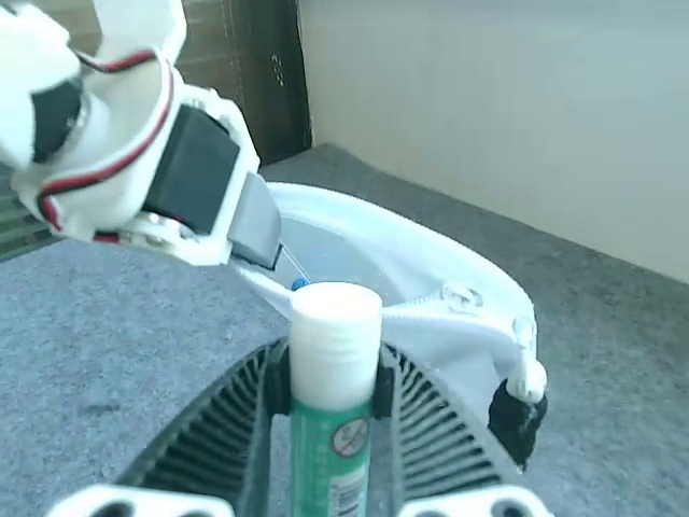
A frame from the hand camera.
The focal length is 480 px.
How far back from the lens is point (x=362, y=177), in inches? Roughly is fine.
26
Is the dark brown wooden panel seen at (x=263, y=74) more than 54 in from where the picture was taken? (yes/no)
No
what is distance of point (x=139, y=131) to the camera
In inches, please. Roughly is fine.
5
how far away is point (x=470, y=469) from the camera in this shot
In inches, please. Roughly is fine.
3
